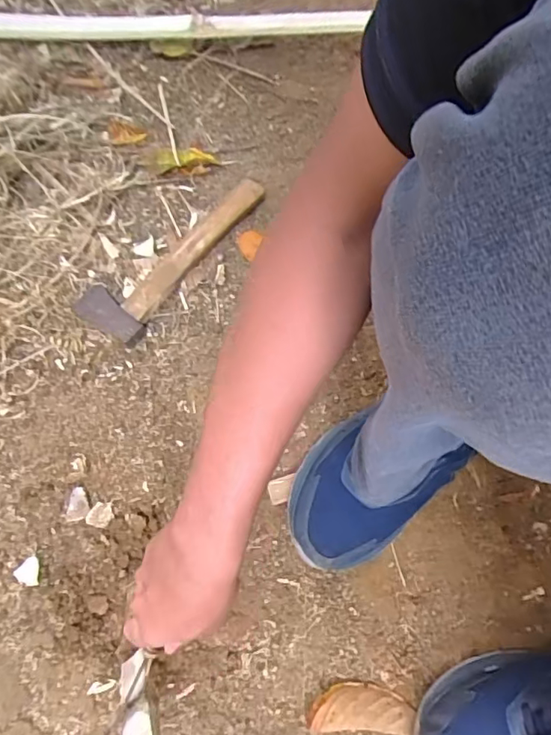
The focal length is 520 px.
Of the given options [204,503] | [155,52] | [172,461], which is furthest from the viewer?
[155,52]

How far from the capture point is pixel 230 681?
0.484m

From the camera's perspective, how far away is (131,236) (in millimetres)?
670

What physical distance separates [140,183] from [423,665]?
0.644m

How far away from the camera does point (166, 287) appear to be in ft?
2.034

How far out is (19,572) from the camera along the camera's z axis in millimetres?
524

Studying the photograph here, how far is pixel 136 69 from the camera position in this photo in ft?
2.646

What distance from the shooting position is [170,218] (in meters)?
0.683

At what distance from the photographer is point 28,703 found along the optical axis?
1.587ft

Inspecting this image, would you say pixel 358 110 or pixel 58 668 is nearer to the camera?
pixel 358 110

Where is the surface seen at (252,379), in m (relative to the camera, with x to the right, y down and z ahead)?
(-0.014, 0.007, 0.313)

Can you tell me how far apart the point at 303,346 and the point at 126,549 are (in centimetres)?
35.0

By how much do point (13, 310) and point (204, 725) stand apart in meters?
0.474

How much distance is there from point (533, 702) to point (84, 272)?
0.625 metres

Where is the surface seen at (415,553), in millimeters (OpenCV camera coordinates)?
(143, 189, 526)

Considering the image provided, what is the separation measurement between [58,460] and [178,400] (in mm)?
147

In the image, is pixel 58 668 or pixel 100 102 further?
pixel 100 102

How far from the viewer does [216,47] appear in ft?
2.614

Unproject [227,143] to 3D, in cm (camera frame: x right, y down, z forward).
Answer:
(-6.8, -32.1, 74.1)

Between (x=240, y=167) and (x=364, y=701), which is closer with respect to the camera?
(x=364, y=701)

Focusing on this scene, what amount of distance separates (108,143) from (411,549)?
26.34 inches

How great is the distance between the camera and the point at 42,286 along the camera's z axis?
0.611 m

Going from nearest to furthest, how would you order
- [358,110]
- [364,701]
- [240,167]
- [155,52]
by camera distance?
[358,110]
[364,701]
[240,167]
[155,52]
